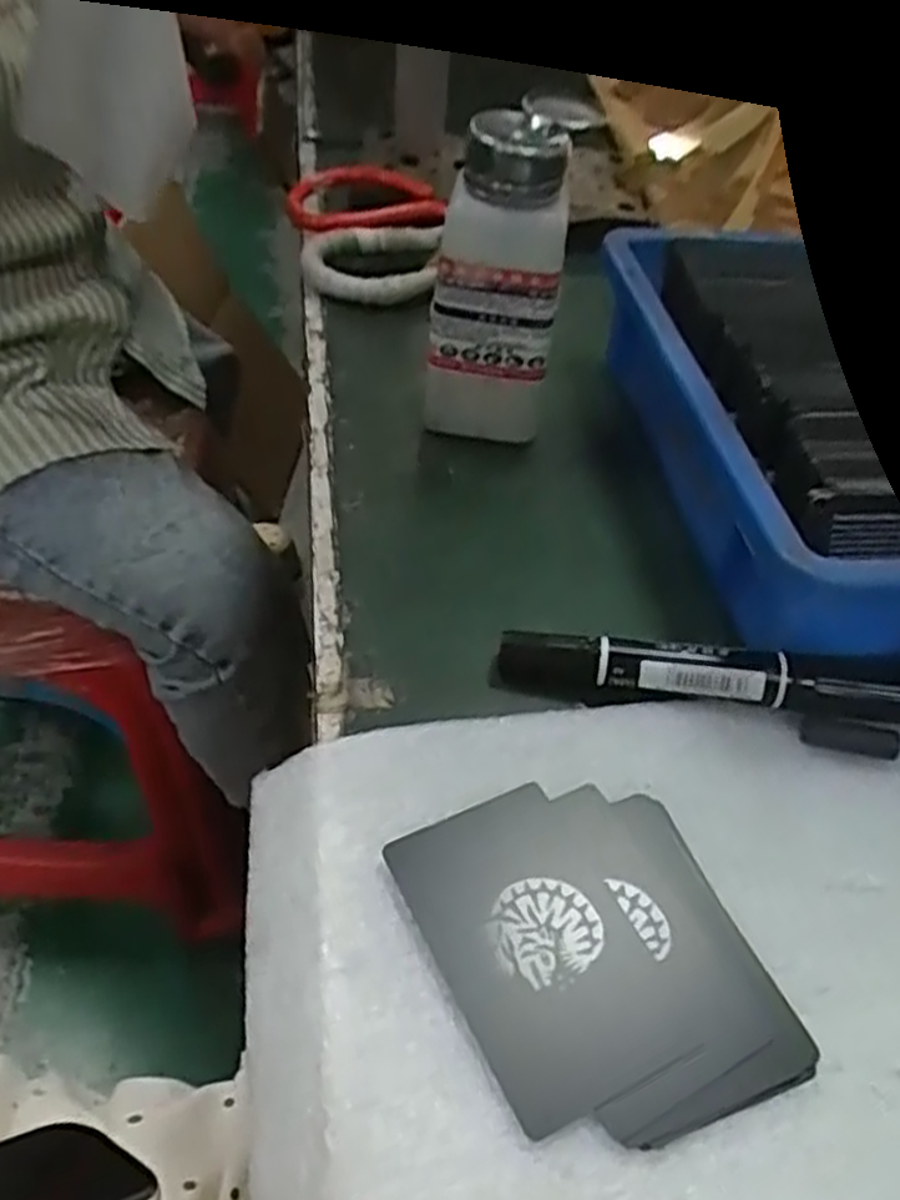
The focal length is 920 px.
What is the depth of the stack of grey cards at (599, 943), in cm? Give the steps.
Edges: (513, 789), (695, 1130)
Real span ≈ 10.7 cm
Apparent span = √((695 − 513)² + (1130 − 789)²) = 387 px
Depth = focal length × real span ÷ apparent span = 920 × 10.7 ÷ 387 = 25.4 cm
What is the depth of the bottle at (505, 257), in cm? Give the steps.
Edges: (525, 111), (472, 437)
Real span ≈ 13.5 cm
Apparent span = √((525 − 472)² + (437 − 111)²) = 330 px
Depth = focal length × real span ÷ apparent span = 920 × 13.5 ÷ 330 = 37.6 cm
